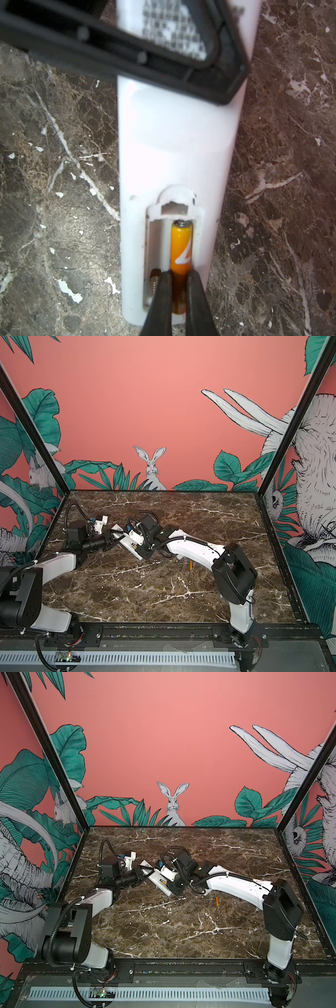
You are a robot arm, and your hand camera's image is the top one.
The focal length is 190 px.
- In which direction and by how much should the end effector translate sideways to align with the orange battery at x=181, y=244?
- 0.3 cm right.
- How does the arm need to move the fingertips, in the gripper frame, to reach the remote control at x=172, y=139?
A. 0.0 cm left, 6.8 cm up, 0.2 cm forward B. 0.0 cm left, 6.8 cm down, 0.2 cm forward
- A. 0.0 cm left, 6.8 cm up, 0.2 cm forward
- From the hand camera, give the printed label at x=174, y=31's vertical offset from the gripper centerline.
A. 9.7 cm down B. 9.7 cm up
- B. 9.7 cm up
